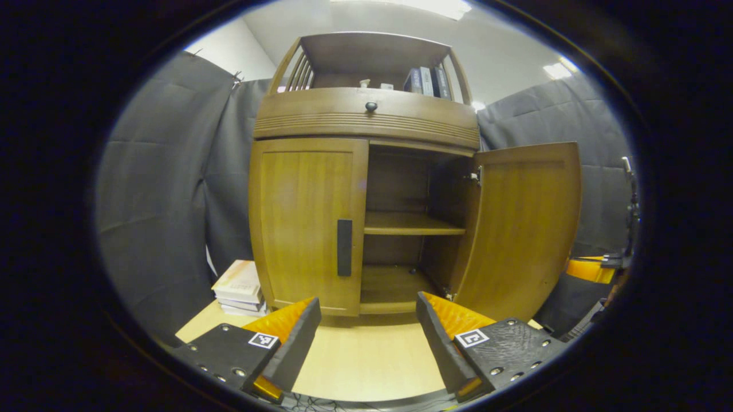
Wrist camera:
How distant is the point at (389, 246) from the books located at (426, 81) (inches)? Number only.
31.8
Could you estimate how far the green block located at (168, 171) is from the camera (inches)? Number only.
Not in this picture
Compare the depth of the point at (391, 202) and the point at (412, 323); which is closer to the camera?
point at (412, 323)
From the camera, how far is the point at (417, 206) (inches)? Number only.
31.1
